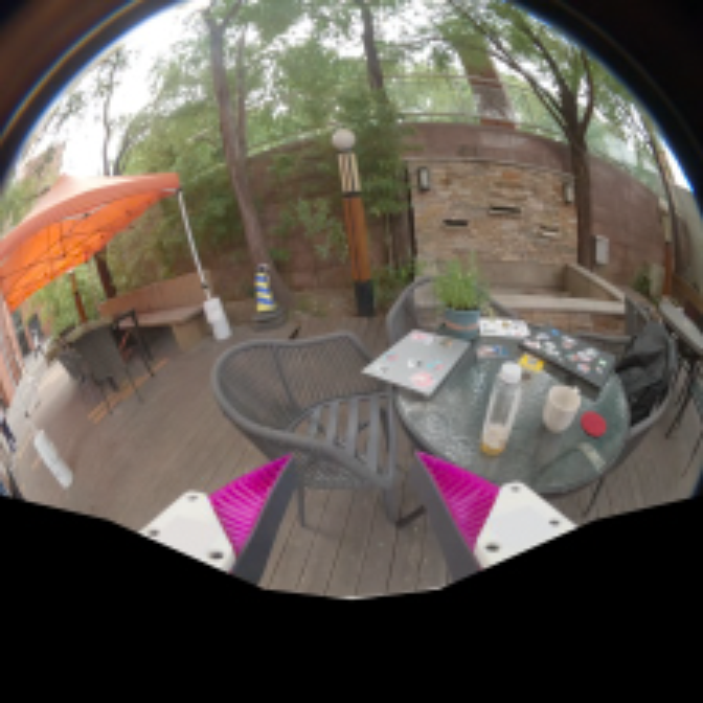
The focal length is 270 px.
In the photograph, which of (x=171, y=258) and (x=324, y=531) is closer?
(x=324, y=531)

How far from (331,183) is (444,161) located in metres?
1.54

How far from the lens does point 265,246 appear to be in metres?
3.16

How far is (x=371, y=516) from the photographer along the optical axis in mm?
1146

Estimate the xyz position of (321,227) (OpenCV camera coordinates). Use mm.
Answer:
(-328, -1273, 2645)

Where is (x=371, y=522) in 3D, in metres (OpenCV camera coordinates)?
(0.089, 0.821, 1.116)

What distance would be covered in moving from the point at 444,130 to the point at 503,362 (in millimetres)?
3655

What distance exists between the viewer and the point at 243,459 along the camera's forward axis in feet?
4.75

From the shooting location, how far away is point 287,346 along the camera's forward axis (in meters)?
1.13

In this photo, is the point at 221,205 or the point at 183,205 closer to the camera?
the point at 183,205

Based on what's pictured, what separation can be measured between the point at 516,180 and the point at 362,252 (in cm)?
252.3

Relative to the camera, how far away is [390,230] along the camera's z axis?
3.40m

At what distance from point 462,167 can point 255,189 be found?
2.77 metres

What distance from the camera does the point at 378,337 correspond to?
2.78 metres

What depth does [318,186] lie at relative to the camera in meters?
2.94

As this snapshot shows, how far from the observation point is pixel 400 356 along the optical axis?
2.832 ft

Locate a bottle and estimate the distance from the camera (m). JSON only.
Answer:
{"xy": [503, 409], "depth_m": 0.450}

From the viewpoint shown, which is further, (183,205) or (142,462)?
(183,205)
